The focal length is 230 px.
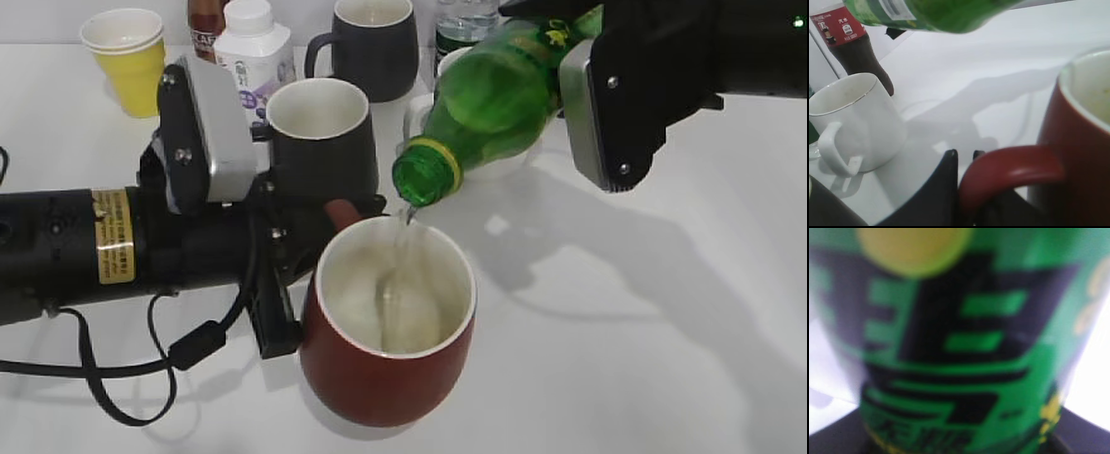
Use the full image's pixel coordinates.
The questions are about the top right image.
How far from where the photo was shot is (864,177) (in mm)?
265

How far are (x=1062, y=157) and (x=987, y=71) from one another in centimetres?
33.4

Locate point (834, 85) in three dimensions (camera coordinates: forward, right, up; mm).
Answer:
(287, -154, 24)

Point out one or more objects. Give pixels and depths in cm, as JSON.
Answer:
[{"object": "white mug", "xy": [850, 122], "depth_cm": 23.4}, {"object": "cup wall", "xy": [1082, 141], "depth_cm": 6.2}, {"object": "cola bottle", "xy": [850, 41], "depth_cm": 33.3}]

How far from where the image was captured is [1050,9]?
56.2 centimetres

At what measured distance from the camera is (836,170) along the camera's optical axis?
0.727 ft

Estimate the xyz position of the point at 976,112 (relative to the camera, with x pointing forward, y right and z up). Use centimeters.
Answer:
(31.0, 2.3, -1.0)

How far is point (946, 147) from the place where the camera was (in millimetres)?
271

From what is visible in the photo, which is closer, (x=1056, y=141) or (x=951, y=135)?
(x=1056, y=141)

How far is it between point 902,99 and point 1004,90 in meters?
0.169

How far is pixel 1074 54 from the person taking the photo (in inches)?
14.45

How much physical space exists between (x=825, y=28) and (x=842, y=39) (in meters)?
0.024

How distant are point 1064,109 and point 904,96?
0.349m

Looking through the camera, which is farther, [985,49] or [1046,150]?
[985,49]

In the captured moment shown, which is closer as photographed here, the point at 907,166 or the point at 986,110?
the point at 907,166

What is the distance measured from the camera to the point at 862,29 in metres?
0.343

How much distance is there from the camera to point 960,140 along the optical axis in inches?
10.82

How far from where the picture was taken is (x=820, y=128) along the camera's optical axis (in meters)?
0.235
